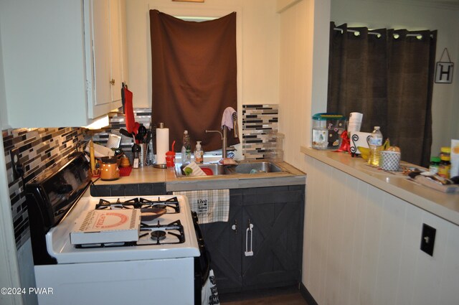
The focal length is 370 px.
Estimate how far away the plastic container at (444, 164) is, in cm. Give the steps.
Endpoints: (446, 146), (443, 177)
Real span ≈ 14.2 cm
Apparent span = sqrt((446 - 443)^2 + (177 - 146)^2) = 31 px
Distance from the camera = focal length * real span / apparent span = 370 * 14.2 / 31 = 169.5 cm
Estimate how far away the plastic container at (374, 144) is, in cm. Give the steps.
Endpoints: (375, 126), (375, 166)
Real span ≈ 23.4 cm
Apparent span = 166 - 126 = 40 px
Distance from the camera = focal length * real span / apparent span = 370 * 23.4 / 40 = 216.4 cm
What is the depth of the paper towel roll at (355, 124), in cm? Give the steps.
Endpoints: (356, 112), (352, 133)
Real span ≈ 14.5 cm
Apparent span = sqrt((356 - 352)^2 + (133 - 112)^2) = 21 px
Distance from the camera = focal length * real span / apparent span = 370 * 14.5 / 21 = 255.5 cm
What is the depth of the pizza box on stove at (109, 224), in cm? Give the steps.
Endpoints: (71, 228), (140, 224)
Real span ≈ 29.2 cm
Apparent span = sqrt((140 - 71)^2 + (228 - 224)^2) = 69 px
Distance from the camera = focal length * real span / apparent span = 370 * 29.2 / 69 = 156.6 cm
